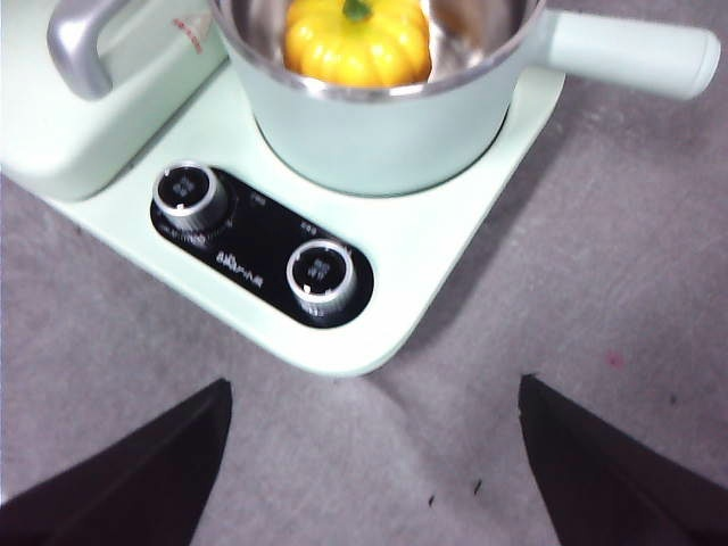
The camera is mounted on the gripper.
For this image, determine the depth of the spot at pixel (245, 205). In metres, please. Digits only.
0.282
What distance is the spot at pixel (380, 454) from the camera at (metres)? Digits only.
0.289
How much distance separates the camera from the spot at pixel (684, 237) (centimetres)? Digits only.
33.0
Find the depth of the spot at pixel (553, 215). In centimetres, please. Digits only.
33.9
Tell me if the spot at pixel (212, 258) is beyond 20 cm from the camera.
yes
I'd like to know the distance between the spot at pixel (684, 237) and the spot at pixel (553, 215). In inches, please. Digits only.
3.2
